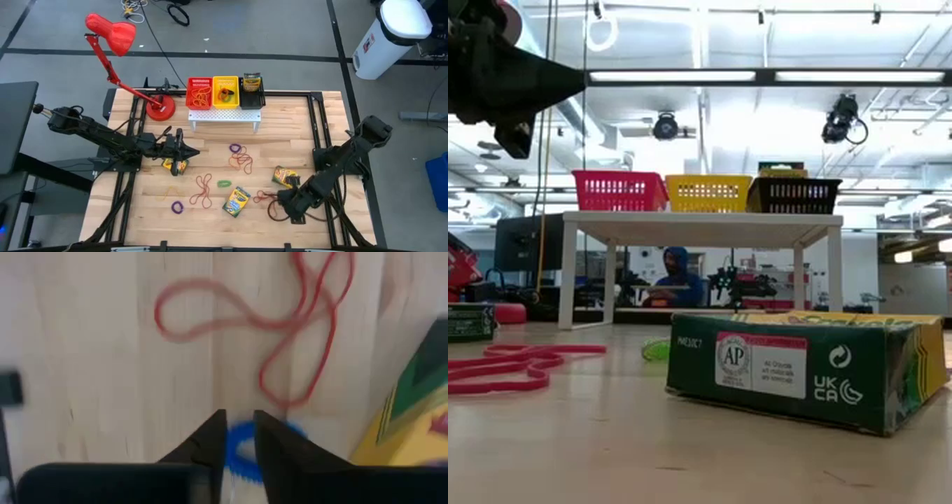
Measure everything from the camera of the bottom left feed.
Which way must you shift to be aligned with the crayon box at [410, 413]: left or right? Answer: right
